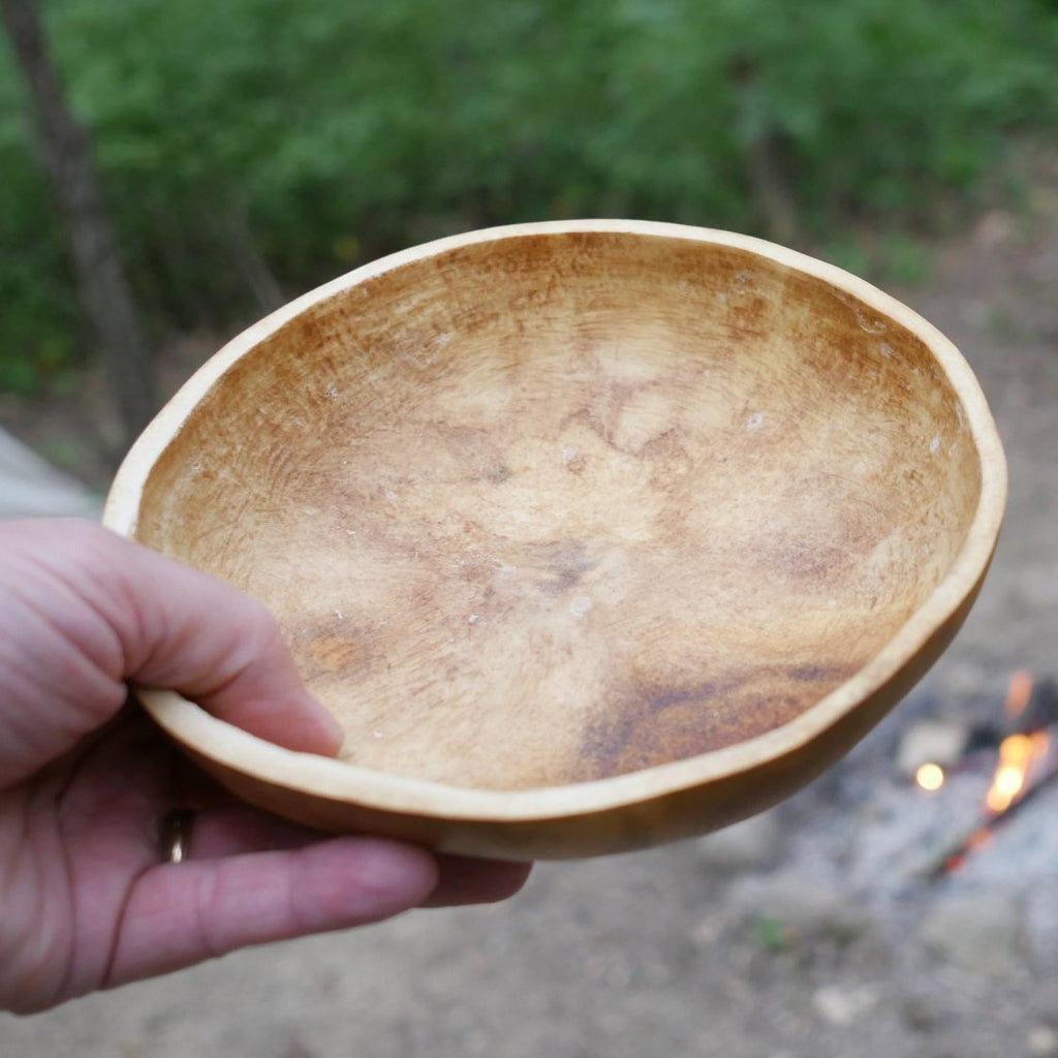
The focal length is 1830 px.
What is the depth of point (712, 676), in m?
0.34
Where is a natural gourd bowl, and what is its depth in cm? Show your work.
Pixel: (574, 532)
Opposite edges: (112, 526), (1000, 488)
Apparent size = sqrt((1000 - 112)^2 + (526 - 488)^2) = 889 px
Physical size: about 17.5 cm
Depth = focal length * physical size / apparent size = 1830 * 17.5 / 889 = 36.0 cm
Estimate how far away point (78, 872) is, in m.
0.34
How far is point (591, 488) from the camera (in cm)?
38.5
